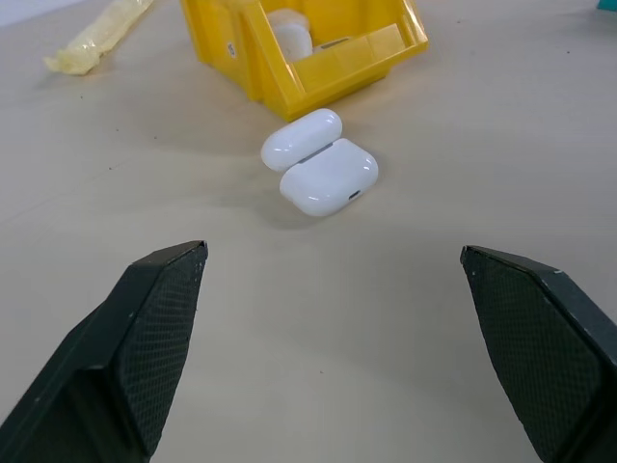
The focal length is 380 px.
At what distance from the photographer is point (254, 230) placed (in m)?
0.217

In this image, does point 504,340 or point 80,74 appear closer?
point 504,340

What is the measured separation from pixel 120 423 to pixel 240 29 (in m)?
0.256

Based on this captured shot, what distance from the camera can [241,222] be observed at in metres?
0.222

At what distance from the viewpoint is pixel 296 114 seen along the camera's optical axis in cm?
25.4

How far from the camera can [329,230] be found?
0.214m

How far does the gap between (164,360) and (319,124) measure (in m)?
0.194

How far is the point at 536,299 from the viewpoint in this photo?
2.77 inches

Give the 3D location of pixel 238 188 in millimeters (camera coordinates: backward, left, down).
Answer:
(-242, 44, -28)

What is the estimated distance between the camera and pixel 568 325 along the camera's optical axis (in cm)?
6.3

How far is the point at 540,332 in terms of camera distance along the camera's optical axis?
0.227 ft

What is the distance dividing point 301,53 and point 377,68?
58 mm

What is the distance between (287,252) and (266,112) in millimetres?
147

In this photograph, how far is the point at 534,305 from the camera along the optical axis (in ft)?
0.232

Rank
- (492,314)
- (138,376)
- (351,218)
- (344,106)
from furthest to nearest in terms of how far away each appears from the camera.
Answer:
1. (344,106)
2. (351,218)
3. (492,314)
4. (138,376)

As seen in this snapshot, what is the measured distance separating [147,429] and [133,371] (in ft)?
0.044

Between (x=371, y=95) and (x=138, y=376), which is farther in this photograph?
(x=371, y=95)

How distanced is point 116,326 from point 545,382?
75 mm

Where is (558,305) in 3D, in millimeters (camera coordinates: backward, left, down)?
(-66, -44, 13)

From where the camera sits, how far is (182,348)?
0.272ft

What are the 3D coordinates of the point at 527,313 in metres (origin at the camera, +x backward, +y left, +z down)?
(-0.073, -0.043, 0.016)

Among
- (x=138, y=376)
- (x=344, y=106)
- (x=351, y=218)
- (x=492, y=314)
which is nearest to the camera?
(x=138, y=376)

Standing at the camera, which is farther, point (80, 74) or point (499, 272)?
point (80, 74)
